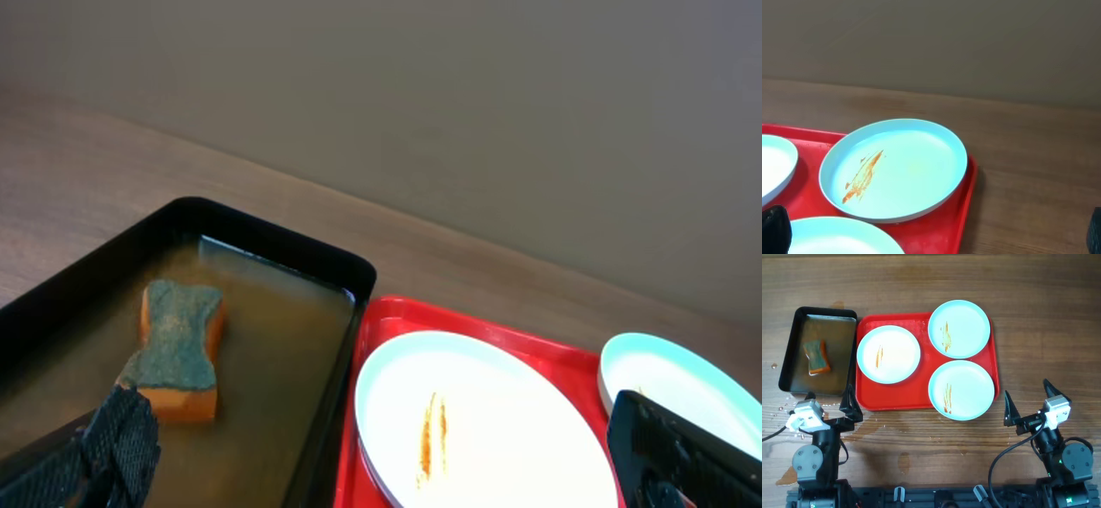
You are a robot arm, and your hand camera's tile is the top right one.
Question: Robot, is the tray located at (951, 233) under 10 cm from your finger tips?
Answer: No

